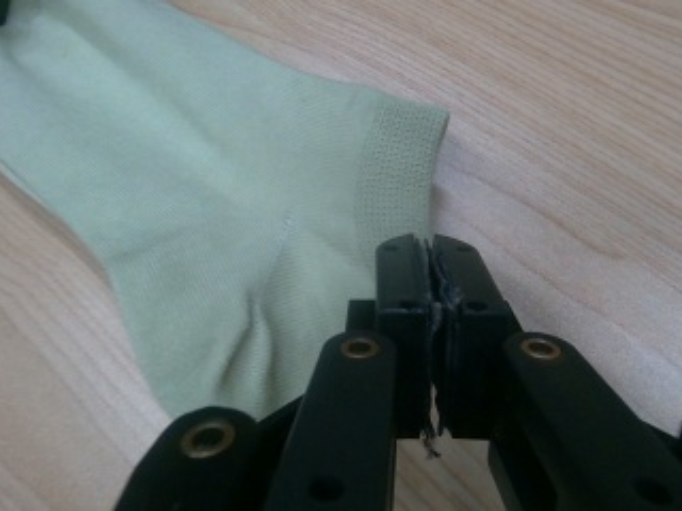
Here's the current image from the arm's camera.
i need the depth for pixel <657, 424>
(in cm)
10.3cm
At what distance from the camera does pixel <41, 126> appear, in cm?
14.9cm
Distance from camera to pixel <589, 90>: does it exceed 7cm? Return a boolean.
true
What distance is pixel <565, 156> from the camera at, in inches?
5.1in
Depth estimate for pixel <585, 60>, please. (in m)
0.138m
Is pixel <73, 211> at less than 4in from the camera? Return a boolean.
false
